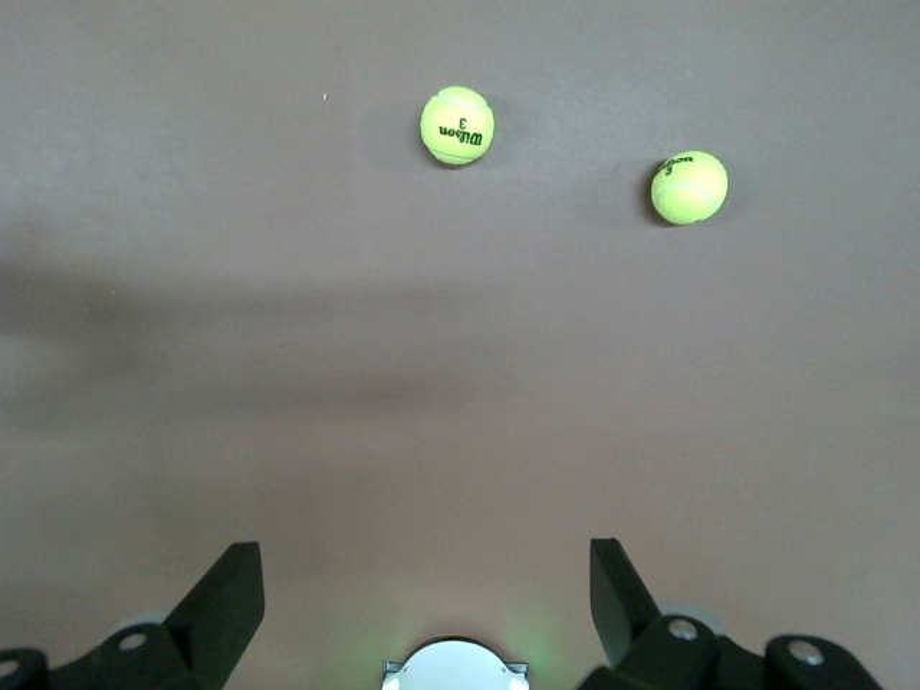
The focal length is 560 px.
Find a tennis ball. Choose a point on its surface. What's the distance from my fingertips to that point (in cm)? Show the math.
Where the fingertips would meet: at (426, 549), depth ≈ 16.4 cm
Tennis ball: at (457, 121), depth ≈ 49.5 cm
Forward = object depth - fingertip depth = 49.5 - 16.4 = 33.1 cm
Right of the fingertips ≈ 0.6 cm
Down from the fingertips ≈ -26.1 cm
Total distance = √(forward² + right² + down²) = √(33.1² + 0.6² + (-26.1)²) = 42.2 cm
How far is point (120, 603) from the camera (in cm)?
70.5
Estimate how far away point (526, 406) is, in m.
0.623
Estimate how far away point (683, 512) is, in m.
0.652
